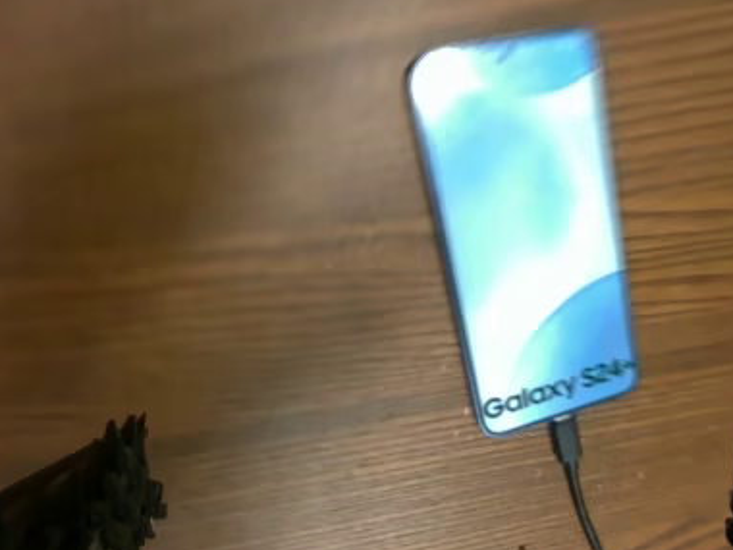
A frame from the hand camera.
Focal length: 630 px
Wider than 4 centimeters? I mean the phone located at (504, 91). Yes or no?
yes

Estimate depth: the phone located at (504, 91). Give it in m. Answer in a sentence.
The camera sees the phone located at (504, 91) at a depth of 0.239 meters.

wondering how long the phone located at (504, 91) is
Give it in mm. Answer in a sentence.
The length of the phone located at (504, 91) is about 158 millimeters.

